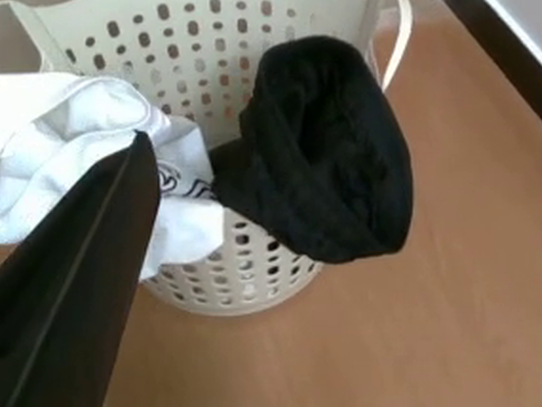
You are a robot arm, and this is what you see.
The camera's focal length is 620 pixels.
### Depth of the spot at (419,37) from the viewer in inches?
48.7 inches

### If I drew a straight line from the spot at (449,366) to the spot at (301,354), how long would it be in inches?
8.0 inches

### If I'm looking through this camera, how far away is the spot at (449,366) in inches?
32.9 inches

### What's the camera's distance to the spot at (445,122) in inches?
43.1 inches

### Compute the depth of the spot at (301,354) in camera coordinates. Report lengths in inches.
33.6 inches

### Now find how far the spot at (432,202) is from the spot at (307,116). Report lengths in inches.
17.4 inches

